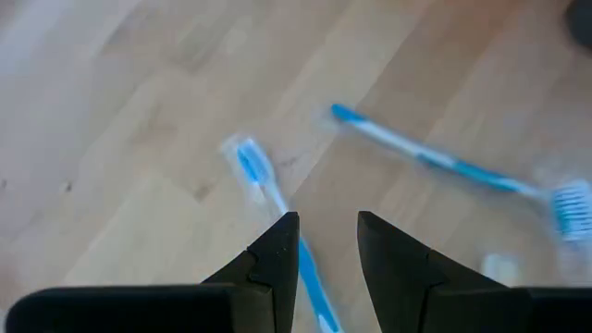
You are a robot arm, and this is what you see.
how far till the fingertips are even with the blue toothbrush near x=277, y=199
Around 7.5 cm
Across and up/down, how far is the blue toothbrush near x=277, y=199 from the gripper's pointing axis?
2.3 cm left and 2.7 cm down
